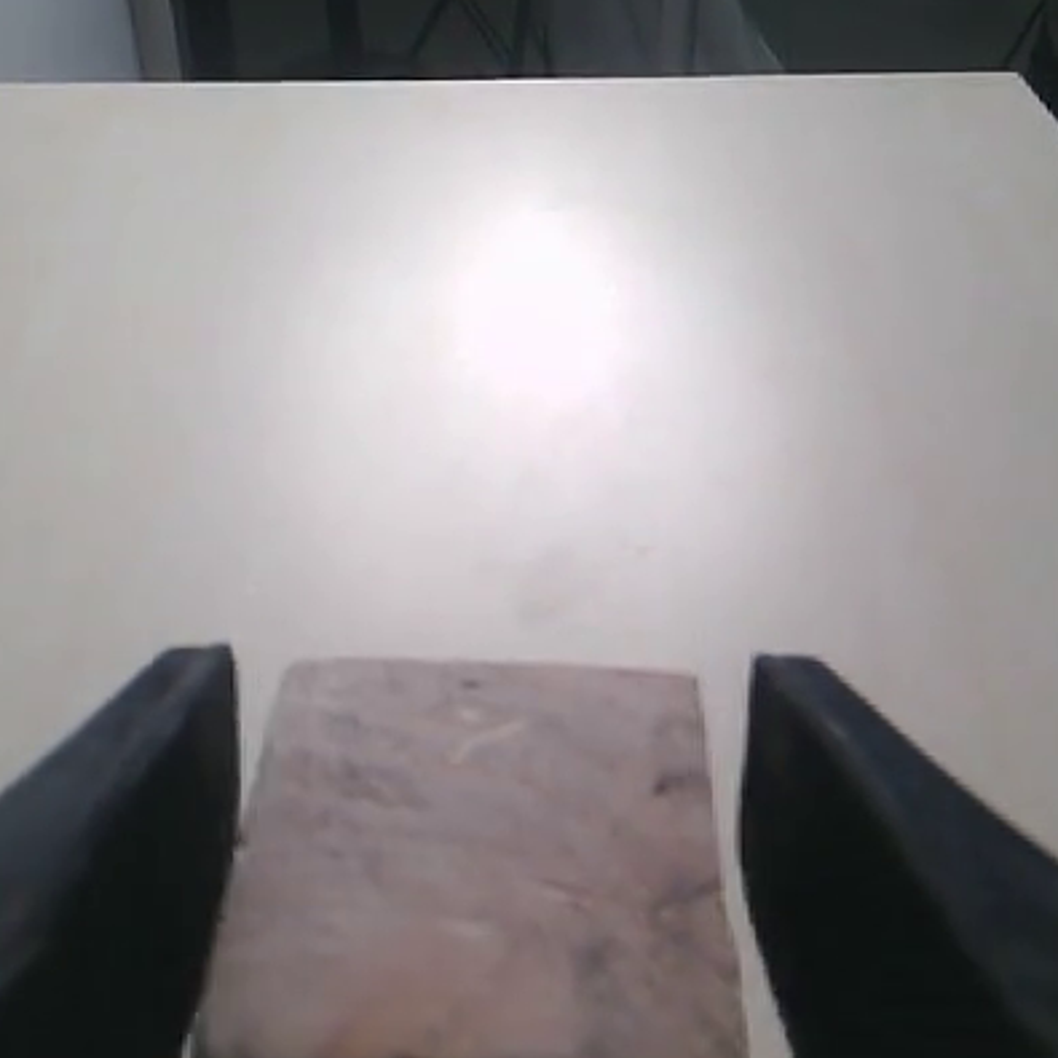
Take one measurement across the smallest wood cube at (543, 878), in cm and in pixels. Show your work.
Actual size ≈ 3.7 cm
Edges: (234, 878), (721, 878)
Size in pixels = 721 − 234 = 487 px
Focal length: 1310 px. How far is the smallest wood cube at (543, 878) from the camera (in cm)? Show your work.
Depth = focal length × actual size / size in pixels = 1310 × 3.7 / 487 = 10.0 cm
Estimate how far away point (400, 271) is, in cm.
63.3
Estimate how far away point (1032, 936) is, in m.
0.075
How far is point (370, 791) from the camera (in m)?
0.106
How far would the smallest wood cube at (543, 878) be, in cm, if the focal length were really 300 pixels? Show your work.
Depth = focal length × actual size / size in pixels = 300 × 3.7 / 487 = 2.3 cm
